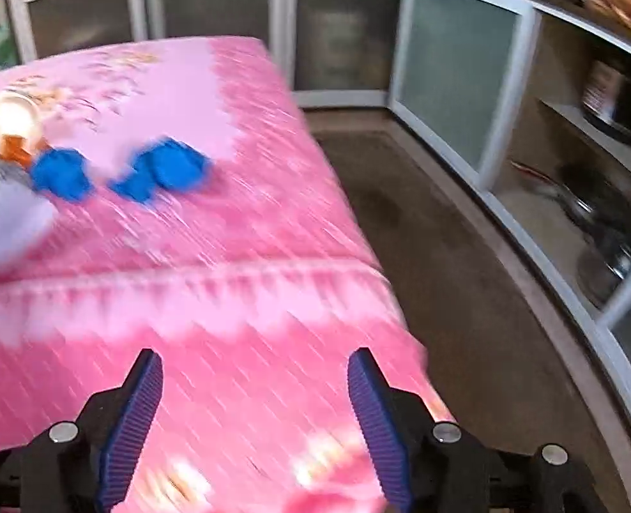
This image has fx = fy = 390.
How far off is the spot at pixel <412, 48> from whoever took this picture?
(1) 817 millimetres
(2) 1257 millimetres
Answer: 2
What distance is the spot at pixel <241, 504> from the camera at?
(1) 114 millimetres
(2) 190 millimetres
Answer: 2
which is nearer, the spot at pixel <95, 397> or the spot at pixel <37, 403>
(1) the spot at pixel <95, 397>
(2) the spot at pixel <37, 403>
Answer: 1
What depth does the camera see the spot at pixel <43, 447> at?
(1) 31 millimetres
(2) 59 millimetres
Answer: 2
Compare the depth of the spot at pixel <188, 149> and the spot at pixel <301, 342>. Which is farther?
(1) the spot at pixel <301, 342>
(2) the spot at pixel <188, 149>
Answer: 2
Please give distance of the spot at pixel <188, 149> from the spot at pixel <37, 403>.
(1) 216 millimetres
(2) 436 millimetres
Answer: 1
